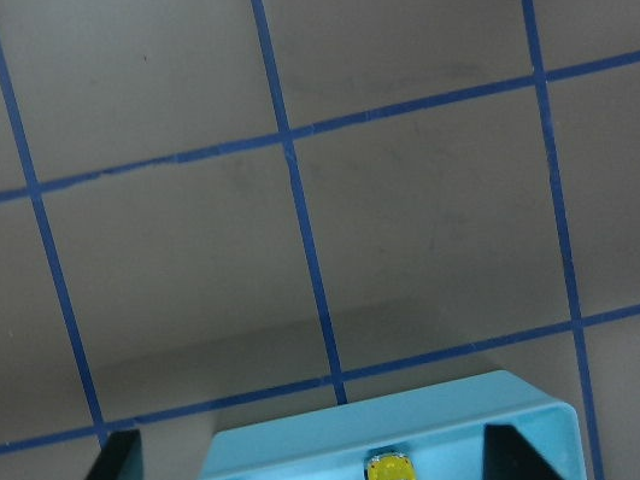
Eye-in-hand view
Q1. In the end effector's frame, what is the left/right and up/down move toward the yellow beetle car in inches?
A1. 3.8in to the right, then 7.3in down

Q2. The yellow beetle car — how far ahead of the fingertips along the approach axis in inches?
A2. 12.9in

